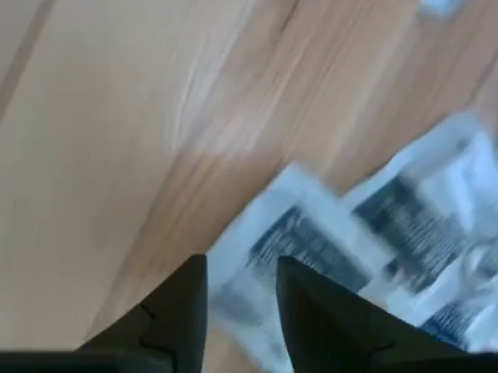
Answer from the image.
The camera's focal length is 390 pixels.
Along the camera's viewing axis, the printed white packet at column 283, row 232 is 0.12 m out.
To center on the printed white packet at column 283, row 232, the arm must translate right.
